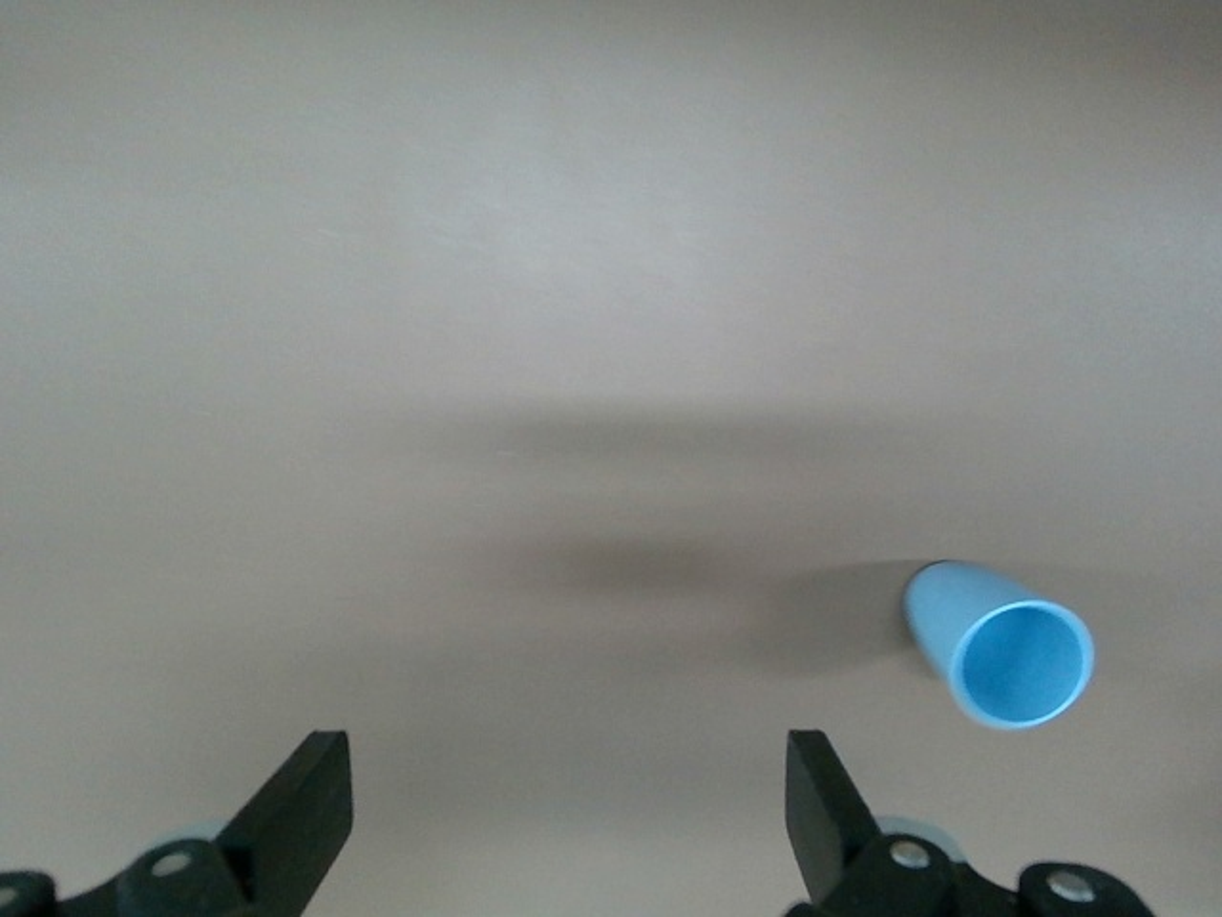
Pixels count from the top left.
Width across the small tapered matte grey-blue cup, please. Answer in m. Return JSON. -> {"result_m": 0.076}
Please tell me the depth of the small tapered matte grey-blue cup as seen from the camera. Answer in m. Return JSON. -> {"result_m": 0.458}
